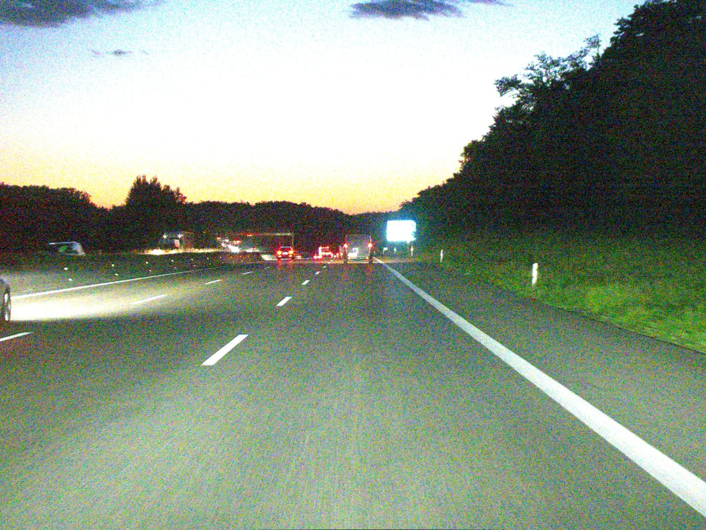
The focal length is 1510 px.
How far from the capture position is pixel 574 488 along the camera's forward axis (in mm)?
9625

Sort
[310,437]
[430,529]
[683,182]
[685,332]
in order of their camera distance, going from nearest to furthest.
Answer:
[430,529], [310,437], [685,332], [683,182]

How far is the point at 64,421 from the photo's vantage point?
12.8 metres

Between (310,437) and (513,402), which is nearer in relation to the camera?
(310,437)

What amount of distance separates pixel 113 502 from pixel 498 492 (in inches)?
94.2

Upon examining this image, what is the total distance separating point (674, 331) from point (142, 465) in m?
17.6

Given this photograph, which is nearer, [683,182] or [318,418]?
[318,418]

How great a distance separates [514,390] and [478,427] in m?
3.36

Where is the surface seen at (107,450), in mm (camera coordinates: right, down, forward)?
(-1797, 1345, 11060)

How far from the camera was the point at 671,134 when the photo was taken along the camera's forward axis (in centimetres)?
5695

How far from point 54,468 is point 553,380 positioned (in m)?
8.31

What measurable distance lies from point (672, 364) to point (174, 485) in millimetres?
11633

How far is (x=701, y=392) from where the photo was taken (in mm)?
16034

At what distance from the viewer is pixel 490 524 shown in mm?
8261

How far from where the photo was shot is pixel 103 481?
9591mm

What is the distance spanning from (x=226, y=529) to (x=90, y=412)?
218 inches

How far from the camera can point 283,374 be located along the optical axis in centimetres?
1745

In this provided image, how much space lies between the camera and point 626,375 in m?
18.2

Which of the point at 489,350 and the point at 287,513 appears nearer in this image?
the point at 287,513

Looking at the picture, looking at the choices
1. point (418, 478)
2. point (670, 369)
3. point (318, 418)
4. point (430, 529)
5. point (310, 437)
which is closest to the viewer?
point (430, 529)

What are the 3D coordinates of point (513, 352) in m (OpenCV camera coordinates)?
(2.29, 1.24, 21.59)

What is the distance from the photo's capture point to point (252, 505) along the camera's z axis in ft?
29.0

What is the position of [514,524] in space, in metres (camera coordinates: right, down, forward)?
(0.89, 1.42, 8.32)
